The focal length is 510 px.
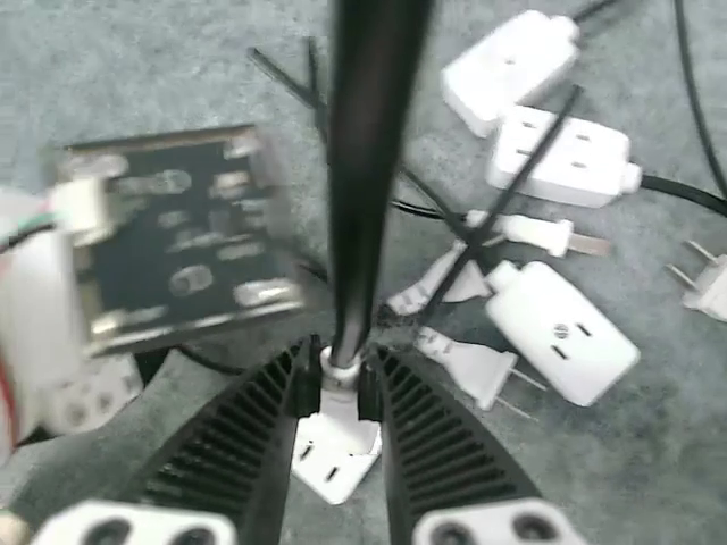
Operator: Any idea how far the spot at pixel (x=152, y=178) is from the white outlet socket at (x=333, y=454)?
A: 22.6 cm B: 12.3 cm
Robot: B
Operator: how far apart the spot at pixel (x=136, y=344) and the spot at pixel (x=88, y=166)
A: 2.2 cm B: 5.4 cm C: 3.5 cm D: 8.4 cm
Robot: C
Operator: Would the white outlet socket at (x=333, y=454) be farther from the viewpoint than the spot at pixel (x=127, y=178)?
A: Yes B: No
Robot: A
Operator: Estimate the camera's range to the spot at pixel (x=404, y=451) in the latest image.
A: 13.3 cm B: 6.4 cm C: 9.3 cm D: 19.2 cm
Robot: C
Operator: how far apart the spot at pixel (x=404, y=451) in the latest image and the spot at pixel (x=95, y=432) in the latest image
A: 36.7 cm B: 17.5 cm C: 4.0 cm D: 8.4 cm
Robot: B
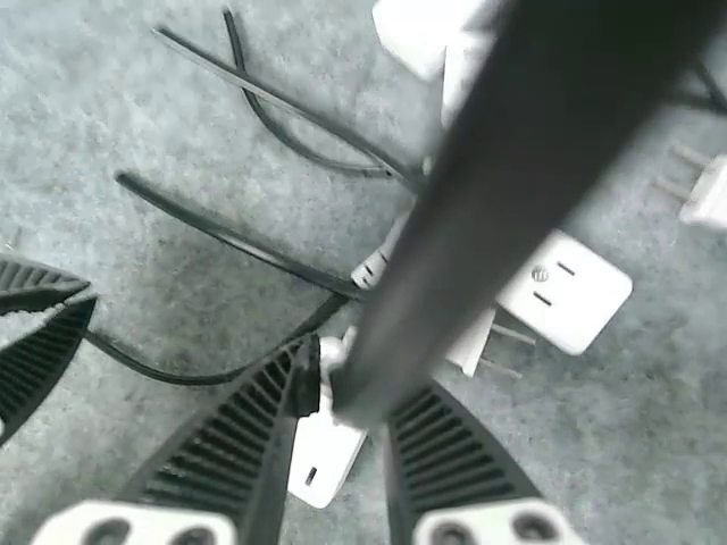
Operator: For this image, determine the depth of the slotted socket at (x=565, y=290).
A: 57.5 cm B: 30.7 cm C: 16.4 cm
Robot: C
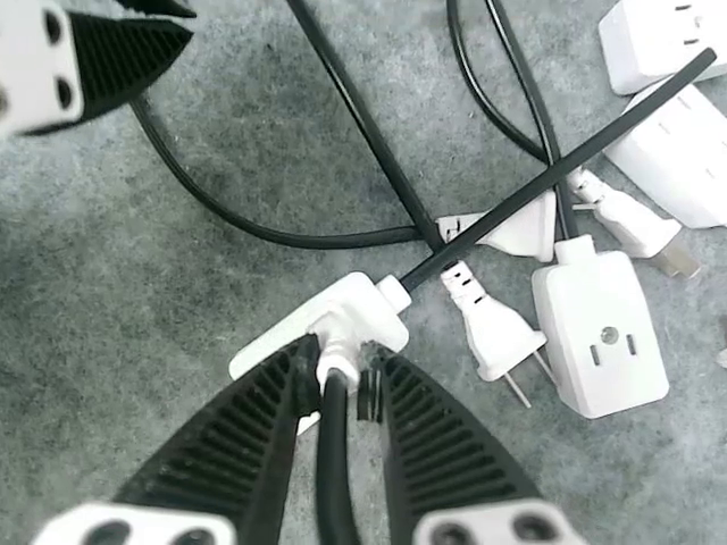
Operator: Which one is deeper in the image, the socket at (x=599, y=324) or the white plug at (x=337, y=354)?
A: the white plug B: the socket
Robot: B
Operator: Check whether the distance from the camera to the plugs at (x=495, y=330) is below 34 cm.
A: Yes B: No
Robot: A
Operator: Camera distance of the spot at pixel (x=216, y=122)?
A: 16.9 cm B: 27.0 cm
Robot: A
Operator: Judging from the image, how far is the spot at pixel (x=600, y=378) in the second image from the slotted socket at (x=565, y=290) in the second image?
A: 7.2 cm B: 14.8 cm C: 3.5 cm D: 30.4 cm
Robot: C
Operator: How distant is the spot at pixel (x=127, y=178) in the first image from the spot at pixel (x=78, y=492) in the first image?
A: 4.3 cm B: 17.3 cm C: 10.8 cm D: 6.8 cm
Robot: B
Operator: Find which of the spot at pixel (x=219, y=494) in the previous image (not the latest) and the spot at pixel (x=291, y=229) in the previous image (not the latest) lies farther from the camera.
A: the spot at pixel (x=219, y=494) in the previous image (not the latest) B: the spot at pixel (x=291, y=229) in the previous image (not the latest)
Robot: B
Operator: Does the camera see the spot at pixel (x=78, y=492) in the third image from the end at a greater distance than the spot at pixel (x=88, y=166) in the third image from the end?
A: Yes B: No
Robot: A
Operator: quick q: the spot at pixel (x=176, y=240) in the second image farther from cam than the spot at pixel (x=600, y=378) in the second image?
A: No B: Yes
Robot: B
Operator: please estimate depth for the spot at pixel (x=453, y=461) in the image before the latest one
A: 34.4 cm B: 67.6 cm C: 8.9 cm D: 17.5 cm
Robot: C
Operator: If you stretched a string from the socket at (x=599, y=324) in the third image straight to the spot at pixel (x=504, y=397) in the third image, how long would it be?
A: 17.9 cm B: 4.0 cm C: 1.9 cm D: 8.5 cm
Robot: B
